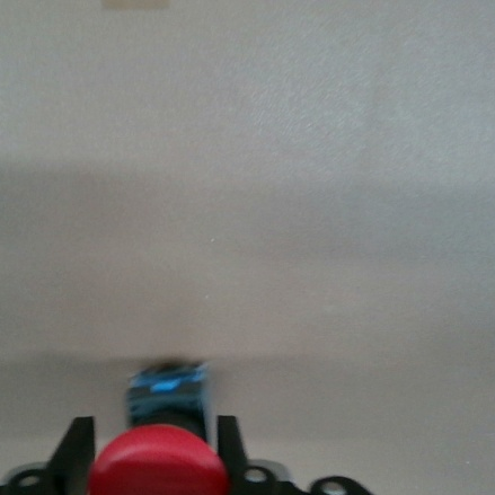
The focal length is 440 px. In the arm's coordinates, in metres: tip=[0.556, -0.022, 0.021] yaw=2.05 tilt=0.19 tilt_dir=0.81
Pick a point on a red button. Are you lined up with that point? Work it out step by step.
Red button: at (159, 484)
Going straight down, the gripper lands at: (156, 440)
Gap right in the image ≈ 0.001 m
Gap up in the image ≈ 0.013 m, ignoring height (the point only appears below the landing spot because of the viewpoint)
Image right, in the arm's axes = (cos(yaw), sin(yaw)) = (cos(2.05), sin(2.05)) = (-0.461, 0.887)
Image up, in the arm's axes = (-sin(yaw), cos(yaw)) = (-0.887, -0.461)
Move = gap right · image right + gap up · image up = 0.001 · (-0.461, 0.887) + 0.013 · (-0.887, -0.461) = (-0.012, -0.005) m
New position = tip + move = (0.556, -0.022) + (-0.012, -0.005) = (0.544, -0.027) m
Length of the move = √((-0.012)² + (-0.005)²) = 0.013 m
Lined up (within 0.02 m)? 0.013 < 0.02, so yes
